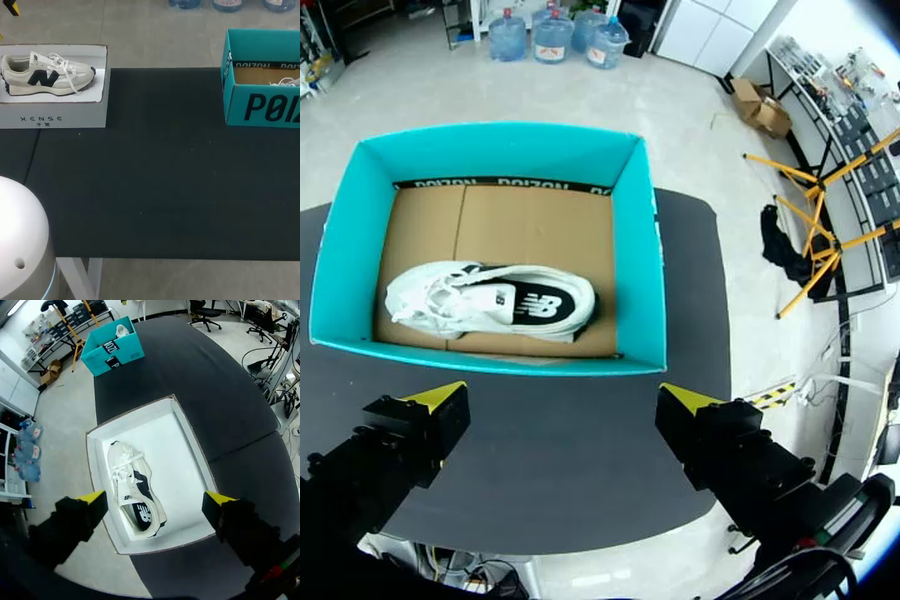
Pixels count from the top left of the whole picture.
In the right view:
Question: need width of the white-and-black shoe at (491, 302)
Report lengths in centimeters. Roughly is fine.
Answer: 8 centimeters

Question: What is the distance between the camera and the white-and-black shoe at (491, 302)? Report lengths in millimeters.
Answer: 295 millimeters

